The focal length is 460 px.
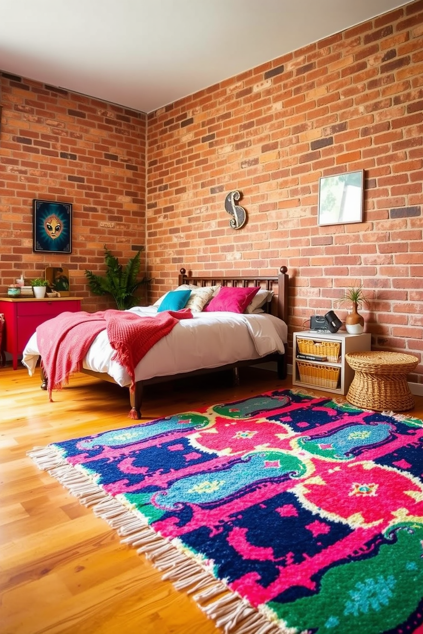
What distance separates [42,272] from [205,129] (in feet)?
8.09

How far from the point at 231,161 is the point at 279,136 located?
679 millimetres

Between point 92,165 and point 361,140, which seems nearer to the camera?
point 361,140

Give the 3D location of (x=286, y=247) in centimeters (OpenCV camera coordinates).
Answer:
(72, -66, 441)

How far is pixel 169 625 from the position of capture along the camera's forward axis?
121cm

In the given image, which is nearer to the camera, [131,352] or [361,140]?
[131,352]

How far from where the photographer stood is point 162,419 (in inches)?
118

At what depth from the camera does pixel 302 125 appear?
423 cm

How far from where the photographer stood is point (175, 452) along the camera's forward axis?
2391 millimetres

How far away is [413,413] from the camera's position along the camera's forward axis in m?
3.08

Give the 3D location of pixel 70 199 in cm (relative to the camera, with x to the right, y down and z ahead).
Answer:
(-168, -140, 549)

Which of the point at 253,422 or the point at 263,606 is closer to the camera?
the point at 263,606

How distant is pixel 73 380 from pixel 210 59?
132 inches

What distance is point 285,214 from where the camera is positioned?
14.5 ft

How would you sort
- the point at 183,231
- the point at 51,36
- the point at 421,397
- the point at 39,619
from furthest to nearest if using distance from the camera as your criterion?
1. the point at 183,231
2. the point at 51,36
3. the point at 421,397
4. the point at 39,619

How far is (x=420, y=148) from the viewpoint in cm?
344

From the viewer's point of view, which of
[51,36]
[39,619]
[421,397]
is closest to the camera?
[39,619]

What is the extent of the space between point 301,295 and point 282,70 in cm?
215

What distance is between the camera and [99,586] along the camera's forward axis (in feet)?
4.48

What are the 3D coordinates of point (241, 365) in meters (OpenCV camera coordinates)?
(0.25, 0.40, 3.81)

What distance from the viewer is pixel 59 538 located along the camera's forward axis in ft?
5.33

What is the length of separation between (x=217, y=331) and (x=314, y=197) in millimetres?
1595

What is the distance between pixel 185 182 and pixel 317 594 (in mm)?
4937
